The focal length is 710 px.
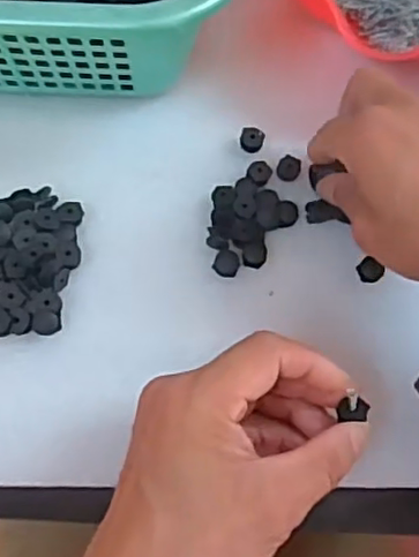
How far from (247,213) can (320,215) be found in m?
0.040

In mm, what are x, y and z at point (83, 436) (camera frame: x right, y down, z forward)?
(-61, 76, 350)

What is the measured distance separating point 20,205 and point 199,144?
105 millimetres

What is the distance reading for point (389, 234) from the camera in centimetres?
30.7

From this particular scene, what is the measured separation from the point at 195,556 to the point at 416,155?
0.181 meters

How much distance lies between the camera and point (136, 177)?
0.395 metres

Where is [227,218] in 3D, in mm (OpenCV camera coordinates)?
(10, -33, 383)

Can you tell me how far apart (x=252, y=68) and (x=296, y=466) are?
0.251 meters

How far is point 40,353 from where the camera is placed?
0.362m

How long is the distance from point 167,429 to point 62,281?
0.123m

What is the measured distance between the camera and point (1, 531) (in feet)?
1.810

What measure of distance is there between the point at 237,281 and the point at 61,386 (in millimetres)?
103

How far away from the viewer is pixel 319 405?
12.83 inches

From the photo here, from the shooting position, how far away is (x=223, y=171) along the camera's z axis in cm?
39.4

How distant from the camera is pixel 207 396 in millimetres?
277

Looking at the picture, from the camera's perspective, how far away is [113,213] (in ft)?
1.268

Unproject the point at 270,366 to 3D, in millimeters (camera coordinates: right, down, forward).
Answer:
(25, 35, 290)

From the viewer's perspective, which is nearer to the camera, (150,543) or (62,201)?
(150,543)

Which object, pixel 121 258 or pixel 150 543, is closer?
pixel 150 543

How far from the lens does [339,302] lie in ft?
1.233
